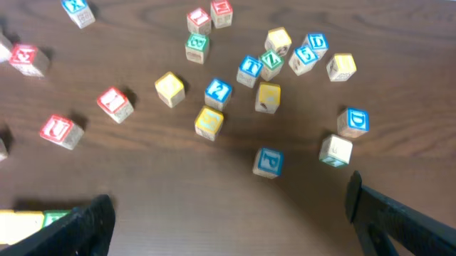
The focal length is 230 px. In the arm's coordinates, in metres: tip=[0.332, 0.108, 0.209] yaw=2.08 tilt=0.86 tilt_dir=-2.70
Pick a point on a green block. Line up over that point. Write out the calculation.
Green block: pixel (198, 40)
Spot straight below the gripper: (212, 224)
Error right in the image ≈ -0.031 m
Error up in the image ≈ 0.265 m
Image right, in the arm's axes = (cos(yaw), sin(yaw)) = (cos(2.08), sin(2.08)) = (-0.487, 0.873)
Image up, in the arm's axes = (-sin(yaw), cos(yaw)) = (-0.873, -0.487)
Move = error right × image right + error up × image up = -0.031 × (-0.487, 0.873) + 0.265 × (-0.873, -0.487) = (-0.216, -0.156) m
New position = tip + move = (0.332, 0.108) + (-0.216, -0.156) = (0.116, -0.048) m
Length of the move = √((-0.216)² + (-0.156)²) = 0.266 m
Lined up already (within 0.02 m)? 0.266 ≥ 0.02, so no
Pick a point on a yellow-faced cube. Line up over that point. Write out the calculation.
Yellow-faced cube: pixel (168, 84)
Spot straight below the gripper: (212, 224)
Error right in the image ≈ -0.068 m
Error up in the image ≈ 0.181 m
Image right, in the arm's axes = (cos(yaw), sin(yaw)) = (cos(2.08), sin(2.08)) = (-0.487, 0.873)
Image up, in the arm's axes = (-sin(yaw), cos(yaw)) = (-0.873, -0.487)
Move = error right × image right + error up × image up = -0.068 × (-0.487, 0.873) + 0.181 × (-0.873, -0.487) = (-0.125, -0.148) m
New position = tip + move = (0.332, 0.108) + (-0.125, -0.148) = (0.207, -0.040) m
Length of the move = √((-0.125)² + (-0.148)²) = 0.194 m
Lined up already (within 0.02 m)? 0.194 ≥ 0.02, so no
